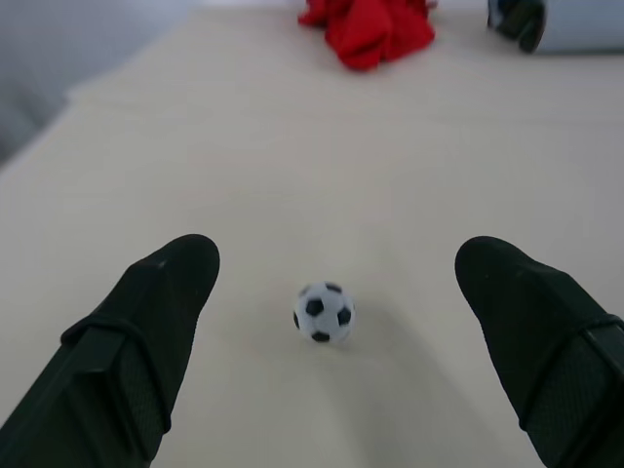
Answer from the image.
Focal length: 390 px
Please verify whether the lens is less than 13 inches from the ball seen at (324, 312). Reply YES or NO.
YES
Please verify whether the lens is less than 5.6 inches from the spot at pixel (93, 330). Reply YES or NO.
YES
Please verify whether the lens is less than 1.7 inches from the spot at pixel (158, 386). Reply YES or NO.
NO
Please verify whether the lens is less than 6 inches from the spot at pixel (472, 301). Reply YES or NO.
YES
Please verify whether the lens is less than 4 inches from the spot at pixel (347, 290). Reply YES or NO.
NO
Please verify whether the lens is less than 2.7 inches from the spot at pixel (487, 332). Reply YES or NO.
NO
